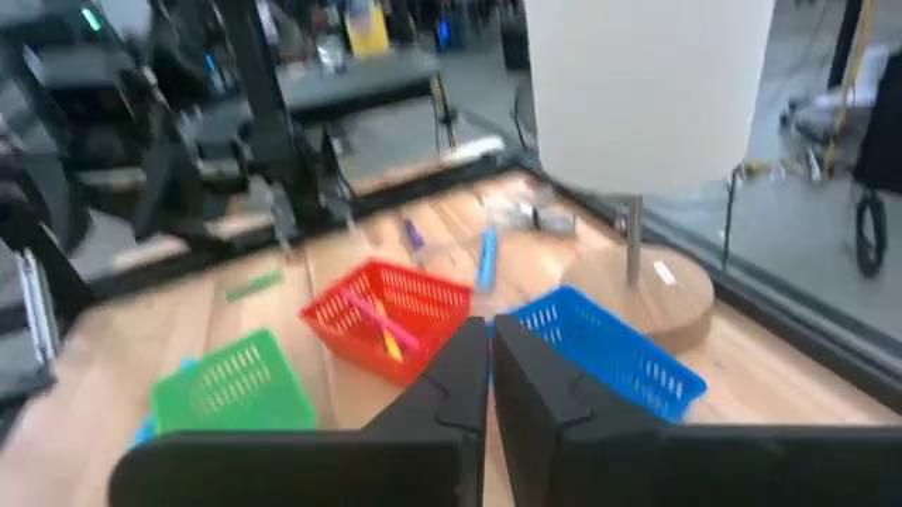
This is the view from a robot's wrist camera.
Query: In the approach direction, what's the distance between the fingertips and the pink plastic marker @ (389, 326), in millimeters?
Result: roughly 316 millimeters
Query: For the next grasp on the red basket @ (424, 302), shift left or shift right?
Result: left
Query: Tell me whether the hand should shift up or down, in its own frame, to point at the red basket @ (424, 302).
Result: down
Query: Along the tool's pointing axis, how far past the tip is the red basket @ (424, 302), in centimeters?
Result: roughly 35.4 centimeters
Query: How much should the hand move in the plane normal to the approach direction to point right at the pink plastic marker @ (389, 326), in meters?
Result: left: 0.069 meters, then down: 0.174 meters
